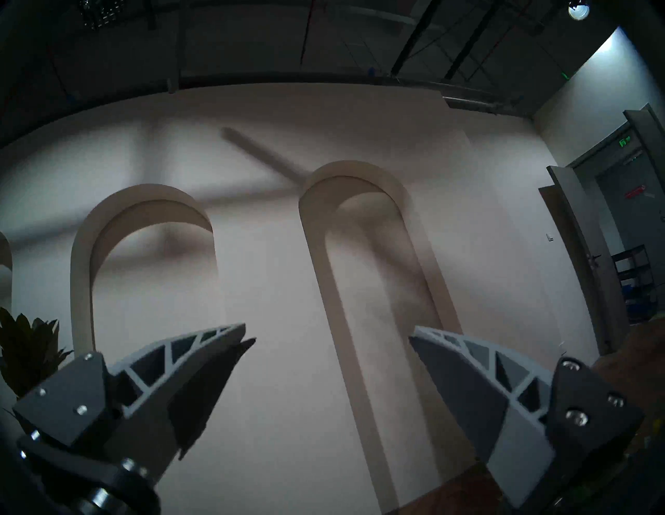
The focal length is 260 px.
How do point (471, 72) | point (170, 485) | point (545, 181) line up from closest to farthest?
point (170, 485) → point (545, 181) → point (471, 72)

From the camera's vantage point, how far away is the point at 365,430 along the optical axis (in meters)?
1.35

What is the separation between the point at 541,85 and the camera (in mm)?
2933

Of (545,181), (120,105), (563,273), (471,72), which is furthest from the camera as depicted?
(471,72)

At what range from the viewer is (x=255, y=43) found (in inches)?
119.17

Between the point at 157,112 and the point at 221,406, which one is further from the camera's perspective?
the point at 157,112

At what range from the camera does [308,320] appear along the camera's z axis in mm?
1303

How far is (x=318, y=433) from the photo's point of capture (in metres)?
1.14

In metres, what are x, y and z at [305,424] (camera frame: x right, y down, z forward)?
(-0.112, 0.797, 1.137)

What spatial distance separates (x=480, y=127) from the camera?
2599 millimetres

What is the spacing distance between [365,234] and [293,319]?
32.08 inches

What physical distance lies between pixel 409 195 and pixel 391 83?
1255 mm

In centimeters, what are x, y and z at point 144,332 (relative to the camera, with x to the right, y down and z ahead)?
(-101.3, 41.5, 126.6)

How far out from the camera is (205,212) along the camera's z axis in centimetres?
138.5

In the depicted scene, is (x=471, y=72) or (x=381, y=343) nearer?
(x=381, y=343)

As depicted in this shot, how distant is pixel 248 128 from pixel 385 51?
338.8cm

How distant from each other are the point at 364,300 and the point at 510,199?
1.89 meters

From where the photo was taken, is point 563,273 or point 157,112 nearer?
point 157,112

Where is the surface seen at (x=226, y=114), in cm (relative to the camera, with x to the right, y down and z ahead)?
(-70.6, -98.1, 162.5)

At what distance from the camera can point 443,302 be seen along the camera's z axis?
1594 mm

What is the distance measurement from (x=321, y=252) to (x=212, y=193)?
29.73 inches

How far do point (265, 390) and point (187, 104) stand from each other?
74.21 inches

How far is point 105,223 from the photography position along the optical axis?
1.36 metres
